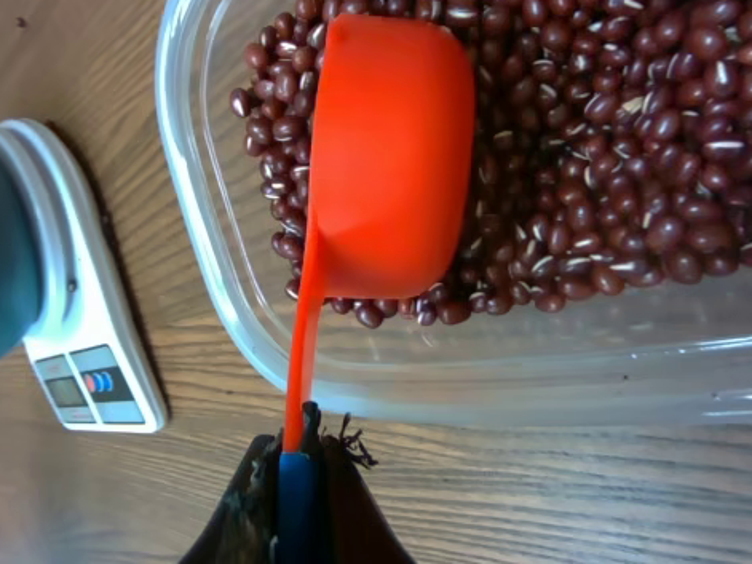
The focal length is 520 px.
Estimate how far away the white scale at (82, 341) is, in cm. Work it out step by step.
True size: about 21.0 cm
Edges: (9, 121), (113, 429)
Size in pixels = sqrt((113 - 9)^2 + (429 - 121)^2) = 325 px
Depth = focal length * true size / size in pixels = 520 * 21.0 / 325 = 33.6 cm
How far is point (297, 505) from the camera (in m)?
0.070
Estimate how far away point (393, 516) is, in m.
0.220
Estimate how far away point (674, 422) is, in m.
0.142
